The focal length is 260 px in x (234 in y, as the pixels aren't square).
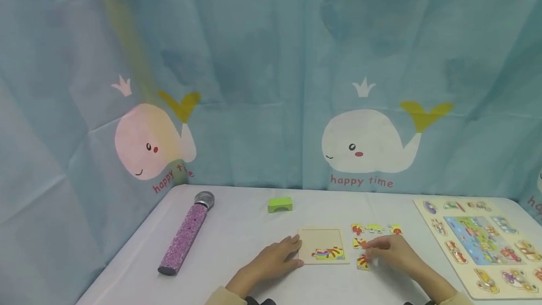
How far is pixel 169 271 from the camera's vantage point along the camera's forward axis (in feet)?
1.710

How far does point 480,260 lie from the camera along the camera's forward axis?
49.3 cm

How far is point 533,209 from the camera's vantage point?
1.960ft

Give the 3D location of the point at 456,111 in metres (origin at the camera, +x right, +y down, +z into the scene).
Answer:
(0.436, -0.109, 0.553)

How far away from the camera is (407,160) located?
64.8cm

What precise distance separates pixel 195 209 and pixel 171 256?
140 millimetres

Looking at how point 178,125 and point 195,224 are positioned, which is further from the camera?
point 178,125

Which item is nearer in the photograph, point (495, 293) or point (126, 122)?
point (495, 293)

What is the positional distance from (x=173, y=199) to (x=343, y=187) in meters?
0.482

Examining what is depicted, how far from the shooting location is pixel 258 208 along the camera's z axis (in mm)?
692

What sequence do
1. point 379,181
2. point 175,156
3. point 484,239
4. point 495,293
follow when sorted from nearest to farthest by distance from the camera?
point 495,293
point 484,239
point 379,181
point 175,156

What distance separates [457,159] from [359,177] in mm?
264

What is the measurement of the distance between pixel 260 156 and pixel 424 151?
0.436 metres

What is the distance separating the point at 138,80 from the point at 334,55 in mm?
451

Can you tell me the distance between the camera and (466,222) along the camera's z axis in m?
0.590

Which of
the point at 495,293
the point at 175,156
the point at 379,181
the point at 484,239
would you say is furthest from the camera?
the point at 175,156

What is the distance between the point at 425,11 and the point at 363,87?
0.192 metres

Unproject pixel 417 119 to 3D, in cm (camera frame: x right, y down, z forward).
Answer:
(35.2, -9.0, 57.6)

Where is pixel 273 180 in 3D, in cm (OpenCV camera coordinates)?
(0.9, 9.1, 75.7)

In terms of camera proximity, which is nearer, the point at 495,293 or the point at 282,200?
the point at 495,293

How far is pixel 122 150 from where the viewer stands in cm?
62.4

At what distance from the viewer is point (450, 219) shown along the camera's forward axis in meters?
0.601

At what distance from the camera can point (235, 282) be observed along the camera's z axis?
1.433ft
